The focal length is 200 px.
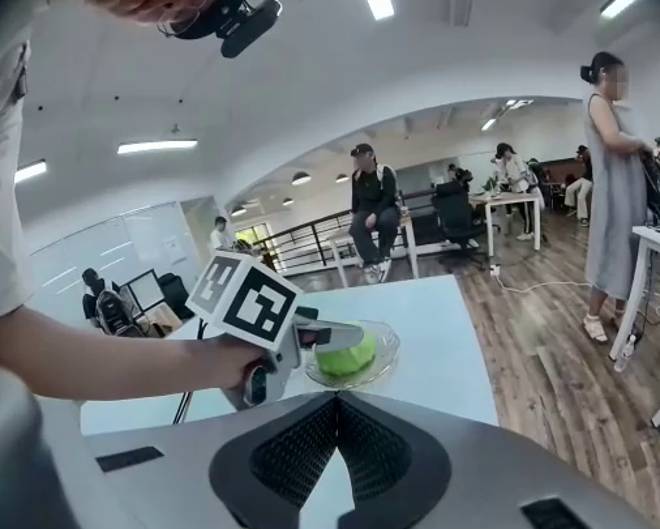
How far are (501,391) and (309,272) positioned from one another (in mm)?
3753

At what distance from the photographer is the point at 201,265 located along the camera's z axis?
3.64 m

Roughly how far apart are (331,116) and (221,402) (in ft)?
11.61

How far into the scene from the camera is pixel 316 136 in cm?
295.8

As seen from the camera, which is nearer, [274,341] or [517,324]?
[274,341]

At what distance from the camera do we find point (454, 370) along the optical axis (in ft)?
0.72

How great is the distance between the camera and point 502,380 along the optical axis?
2.354 feet

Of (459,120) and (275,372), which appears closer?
(275,372)

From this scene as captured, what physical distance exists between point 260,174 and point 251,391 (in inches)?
161.15

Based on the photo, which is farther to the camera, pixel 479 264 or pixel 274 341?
pixel 479 264

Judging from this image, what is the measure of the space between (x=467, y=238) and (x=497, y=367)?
1.76 metres

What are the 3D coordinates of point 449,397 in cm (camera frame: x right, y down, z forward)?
(14.7, 16.1, 18.4)

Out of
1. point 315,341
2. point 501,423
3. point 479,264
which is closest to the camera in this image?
point 315,341

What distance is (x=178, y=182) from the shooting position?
131.03 inches

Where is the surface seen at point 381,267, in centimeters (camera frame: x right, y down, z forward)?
(53.3, 2.1, 200.4)

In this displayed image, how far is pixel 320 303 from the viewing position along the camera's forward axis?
1.918ft

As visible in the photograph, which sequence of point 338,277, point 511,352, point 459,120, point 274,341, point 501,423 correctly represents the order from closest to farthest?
point 274,341
point 501,423
point 511,352
point 338,277
point 459,120

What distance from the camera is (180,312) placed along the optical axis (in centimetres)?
278.0

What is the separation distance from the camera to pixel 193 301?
0.17 meters

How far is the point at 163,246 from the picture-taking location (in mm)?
3052

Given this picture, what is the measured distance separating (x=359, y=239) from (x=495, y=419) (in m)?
2.00

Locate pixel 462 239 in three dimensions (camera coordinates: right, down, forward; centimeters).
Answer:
(163.4, -34.8, 216.6)

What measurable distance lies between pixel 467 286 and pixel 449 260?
2.727 feet
